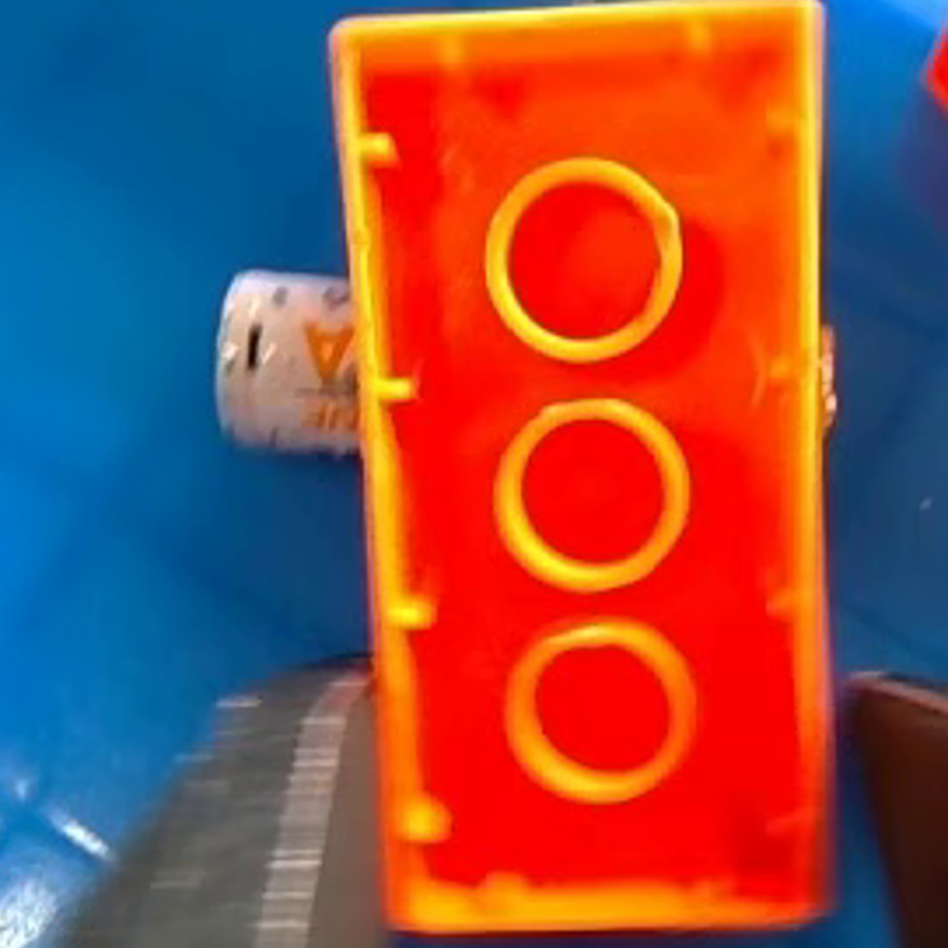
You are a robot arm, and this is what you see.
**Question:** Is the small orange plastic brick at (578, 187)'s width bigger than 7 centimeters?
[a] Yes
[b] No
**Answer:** b

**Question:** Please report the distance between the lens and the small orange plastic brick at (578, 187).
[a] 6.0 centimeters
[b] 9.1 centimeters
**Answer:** b

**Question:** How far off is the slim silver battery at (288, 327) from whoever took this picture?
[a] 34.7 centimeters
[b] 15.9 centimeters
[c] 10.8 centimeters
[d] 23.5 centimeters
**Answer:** c

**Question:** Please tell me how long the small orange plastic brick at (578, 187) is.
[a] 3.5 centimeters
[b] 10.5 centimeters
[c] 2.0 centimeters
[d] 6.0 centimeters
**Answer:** d

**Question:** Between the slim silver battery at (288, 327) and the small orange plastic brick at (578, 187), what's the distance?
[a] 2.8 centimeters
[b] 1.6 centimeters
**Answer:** a

